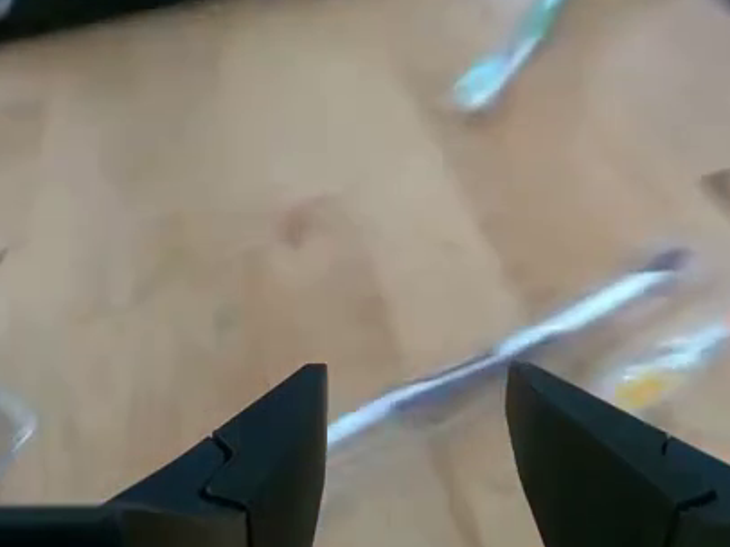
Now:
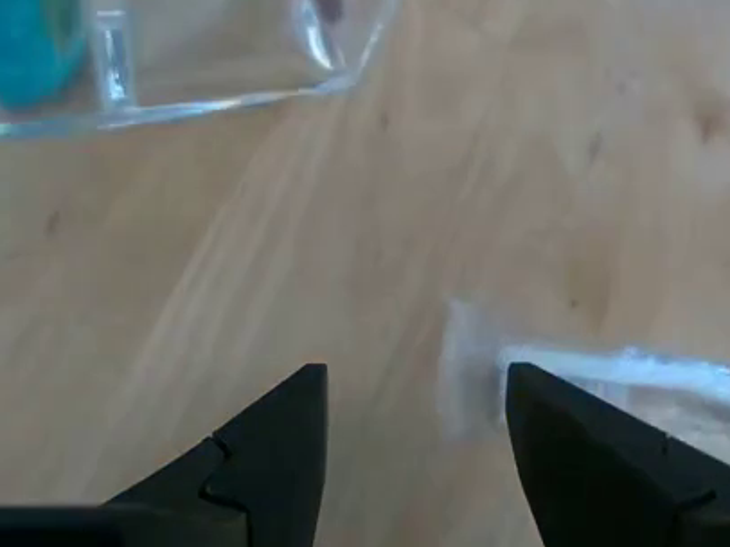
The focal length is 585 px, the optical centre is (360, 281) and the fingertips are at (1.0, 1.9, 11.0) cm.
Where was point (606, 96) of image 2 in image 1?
[216, 276]
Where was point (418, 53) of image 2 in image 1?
[72, 365]
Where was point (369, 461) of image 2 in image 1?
out of view
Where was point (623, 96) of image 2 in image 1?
[227, 266]
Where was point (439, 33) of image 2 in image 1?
[80, 338]
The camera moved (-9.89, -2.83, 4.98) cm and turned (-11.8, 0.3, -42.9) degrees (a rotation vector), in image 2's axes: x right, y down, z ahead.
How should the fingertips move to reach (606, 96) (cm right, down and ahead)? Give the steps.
In image 1: (216, 276)
Lens distortion: small
Without the rotation = (216, 276) rotated by (11.8, -0.3, 42.9) degrees = (295, 61)
Shift in x = 295 - 606 = -311 px
Pixels from centre = 295 - 360 = -65 px
Depth = (focal length * move right - pixels from centre * move ahead) / shift = (585 * (-9.89) - (-65) * 4.98) / (-311) = (-5785.65 - (-323.7)) / (-311) = -5461.95 / (-311) = 17.6 cm
Right of the camera = (x - centre x) * depth / focal length = (606 - 360) * 17.6 / 585 = 7.4 cm
Down from the camera = (y - centre y) * depth / focal length = (96 - 281) * 17.6 / 585 = -5.6 cm
Offset = (right, down, depth) - fingertips = (7.4, -5.6, 17.6) - (1.0, 1.9, 11.0) = (6.4, -7.5, 6.6) cm
Would closing now pinch that exact spot? no
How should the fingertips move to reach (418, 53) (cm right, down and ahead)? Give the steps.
In image 1: (72, 365)
Lens distortion: small
Without the rotation = (72, 365) rotated by (11.8, -0.3, 42.9) degrees = (124, 29)
Shift in x = 124 - 418 = -294 px
Pixels from centre = 124 - 360 = -236 px
Depth = (focal length * move right - pixels from centre * move ahead) / shift = (585 * (-9.89) - (-236) * 4.98) / (-294) = (-5785.65 - (-1175.28)) / (-294) = -4610.37 / (-294) = 15.7 cm
Right of the camera = (x - centre x) * depth / focal length = (418 - 360) * 15.7 / 585 = 1.6 cm
Down from the camera = (y - centre y) * depth / focal length = (53 - 281) * 15.7 / 585 = -6.1 cm
Offset = (right, down, depth) - fingertips = (1.6, -6.1, 15.7) - (1.0, 1.9, 11.0) = (0.6, -8.0, 4.7) cm
Would closing now pinch that exact spot? no
